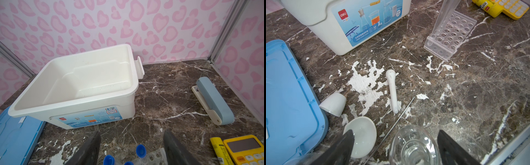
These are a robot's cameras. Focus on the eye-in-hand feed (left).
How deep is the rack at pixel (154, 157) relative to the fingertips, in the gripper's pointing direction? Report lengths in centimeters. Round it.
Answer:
Approx. 8 centimeters.
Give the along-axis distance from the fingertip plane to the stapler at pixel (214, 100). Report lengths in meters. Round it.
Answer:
That'd be 0.17 meters.
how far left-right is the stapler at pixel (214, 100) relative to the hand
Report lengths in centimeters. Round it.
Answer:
26 centimeters right or so.
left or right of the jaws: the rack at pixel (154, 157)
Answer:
I'd say right.
